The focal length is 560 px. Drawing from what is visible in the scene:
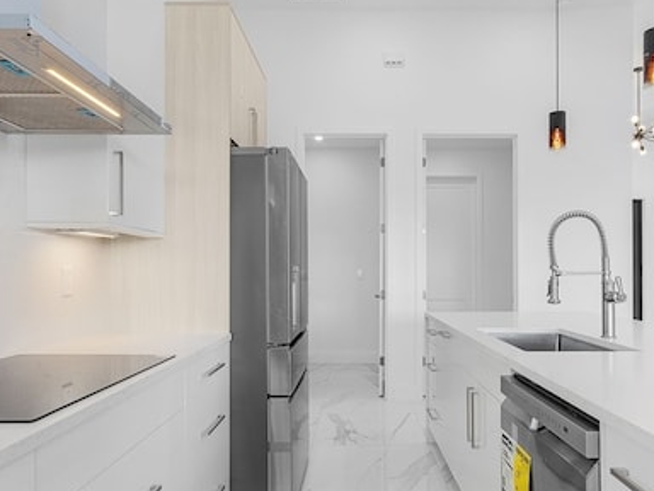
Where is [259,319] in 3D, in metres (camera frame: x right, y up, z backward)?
(-0.29, -0.33, -2.48)

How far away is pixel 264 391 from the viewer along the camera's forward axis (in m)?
2.48

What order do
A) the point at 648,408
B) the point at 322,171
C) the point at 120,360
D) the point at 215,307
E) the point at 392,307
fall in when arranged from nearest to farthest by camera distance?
the point at 648,408 < the point at 120,360 < the point at 215,307 < the point at 392,307 < the point at 322,171

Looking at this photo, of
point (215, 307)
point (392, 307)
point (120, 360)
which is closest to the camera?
point (120, 360)

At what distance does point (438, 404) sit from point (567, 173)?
2.71m

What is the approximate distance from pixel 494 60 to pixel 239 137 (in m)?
2.98

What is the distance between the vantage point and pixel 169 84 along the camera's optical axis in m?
2.59

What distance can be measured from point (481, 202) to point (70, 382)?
621 centimetres

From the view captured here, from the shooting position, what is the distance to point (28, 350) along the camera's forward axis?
1959 mm

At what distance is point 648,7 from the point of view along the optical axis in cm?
482

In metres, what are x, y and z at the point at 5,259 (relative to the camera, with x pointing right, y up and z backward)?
(-1.04, -0.05, -1.86)

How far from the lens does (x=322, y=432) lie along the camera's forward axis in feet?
12.9

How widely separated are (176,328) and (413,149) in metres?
3.03

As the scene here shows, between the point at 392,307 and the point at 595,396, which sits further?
the point at 392,307

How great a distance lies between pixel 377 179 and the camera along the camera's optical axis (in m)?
6.88

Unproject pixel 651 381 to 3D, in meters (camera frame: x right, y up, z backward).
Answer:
(0.77, -0.32, -1.30)

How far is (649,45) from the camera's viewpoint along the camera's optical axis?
94.4 inches

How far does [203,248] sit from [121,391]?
123 centimetres

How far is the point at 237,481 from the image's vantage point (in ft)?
8.11

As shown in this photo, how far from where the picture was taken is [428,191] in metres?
7.05

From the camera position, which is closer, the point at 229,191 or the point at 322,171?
the point at 229,191

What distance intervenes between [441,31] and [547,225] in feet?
6.27
